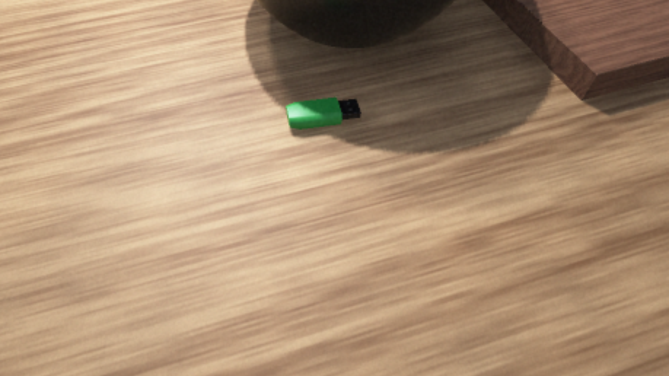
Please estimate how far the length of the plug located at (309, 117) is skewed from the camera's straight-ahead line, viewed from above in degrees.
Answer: 73
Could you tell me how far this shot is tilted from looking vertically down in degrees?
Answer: 35
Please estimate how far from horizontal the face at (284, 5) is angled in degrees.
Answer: 70
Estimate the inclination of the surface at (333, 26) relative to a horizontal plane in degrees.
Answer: 64
